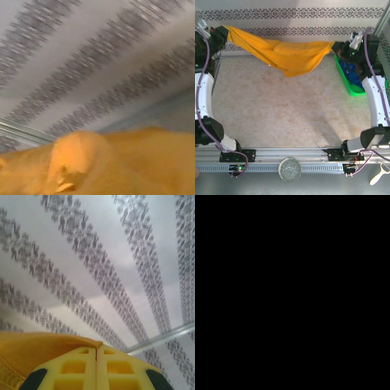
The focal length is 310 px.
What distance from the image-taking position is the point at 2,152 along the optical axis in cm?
91.2

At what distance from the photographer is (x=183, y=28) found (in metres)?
0.536

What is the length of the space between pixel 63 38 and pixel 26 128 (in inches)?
18.16

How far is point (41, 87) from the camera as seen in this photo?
0.749 m

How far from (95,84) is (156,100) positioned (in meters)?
0.151

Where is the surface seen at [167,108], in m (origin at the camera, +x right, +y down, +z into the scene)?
(0.156, 0.026, 0.695)

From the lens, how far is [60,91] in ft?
2.477

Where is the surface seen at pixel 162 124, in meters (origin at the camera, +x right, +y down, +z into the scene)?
(0.144, 0.060, 0.686)

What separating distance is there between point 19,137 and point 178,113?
526mm

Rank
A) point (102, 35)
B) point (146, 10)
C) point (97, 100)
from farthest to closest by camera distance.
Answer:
point (97, 100)
point (102, 35)
point (146, 10)

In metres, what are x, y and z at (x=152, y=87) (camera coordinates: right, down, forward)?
(0.123, -0.020, 0.698)

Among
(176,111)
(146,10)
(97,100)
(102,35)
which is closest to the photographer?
(146,10)

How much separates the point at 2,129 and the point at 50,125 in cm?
14.9

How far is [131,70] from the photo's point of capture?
651mm

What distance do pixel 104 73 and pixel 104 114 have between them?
19.1cm

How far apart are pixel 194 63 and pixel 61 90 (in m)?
0.312

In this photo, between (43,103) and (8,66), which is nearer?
(8,66)

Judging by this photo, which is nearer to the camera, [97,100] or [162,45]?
[162,45]

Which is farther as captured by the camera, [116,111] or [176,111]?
[116,111]

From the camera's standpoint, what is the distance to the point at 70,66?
662 millimetres

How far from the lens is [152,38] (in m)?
0.564

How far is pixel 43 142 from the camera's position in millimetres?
989

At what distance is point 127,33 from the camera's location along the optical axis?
56.0 cm
